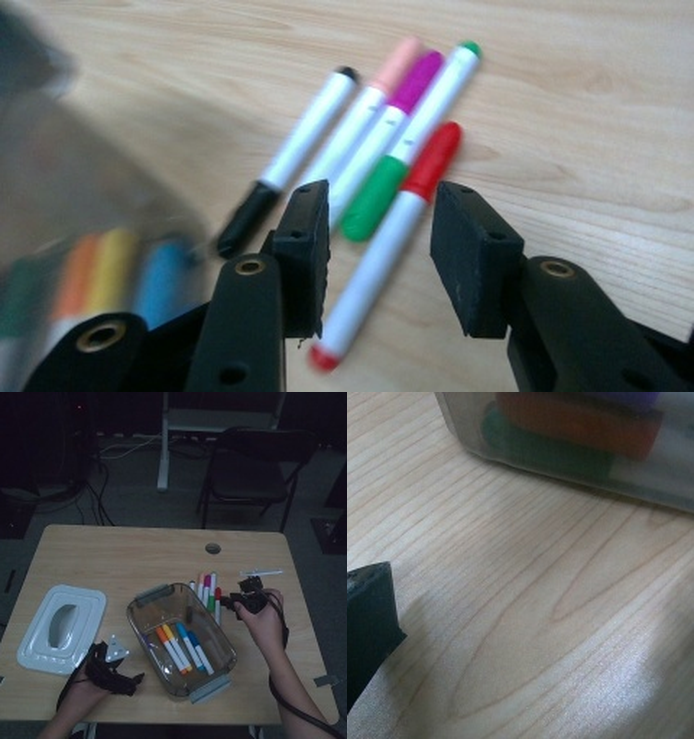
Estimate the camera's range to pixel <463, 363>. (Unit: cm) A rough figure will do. Approximately 15 centimeters.
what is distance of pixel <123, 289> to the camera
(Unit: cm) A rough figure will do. Approximately 19 centimeters.
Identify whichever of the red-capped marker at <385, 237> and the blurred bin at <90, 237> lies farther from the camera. The blurred bin.
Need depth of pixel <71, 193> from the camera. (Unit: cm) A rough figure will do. Approximately 24 centimeters.
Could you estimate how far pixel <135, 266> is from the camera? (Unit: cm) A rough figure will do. Approximately 20 centimeters.
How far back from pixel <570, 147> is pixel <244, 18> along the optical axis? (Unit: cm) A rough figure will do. Approximately 10 centimeters.
